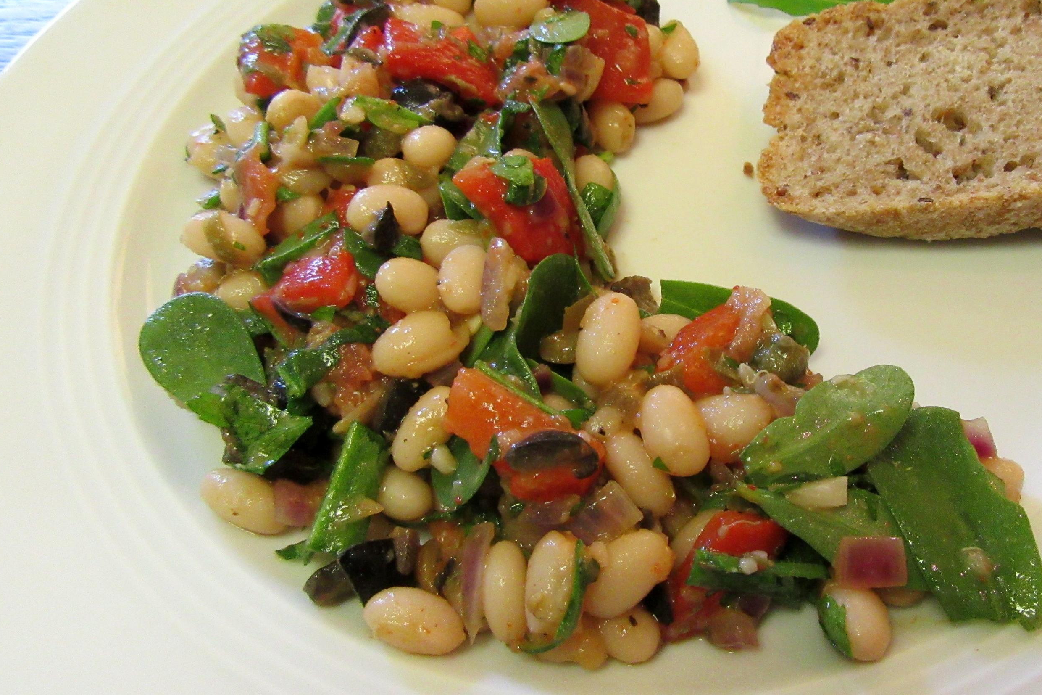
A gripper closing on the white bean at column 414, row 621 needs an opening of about 0.8 cm.
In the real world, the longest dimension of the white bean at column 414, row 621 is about 1.4 cm.
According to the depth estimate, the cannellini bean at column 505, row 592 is 12.9 cm from the camera.
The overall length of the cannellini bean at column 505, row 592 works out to 1.3 cm.
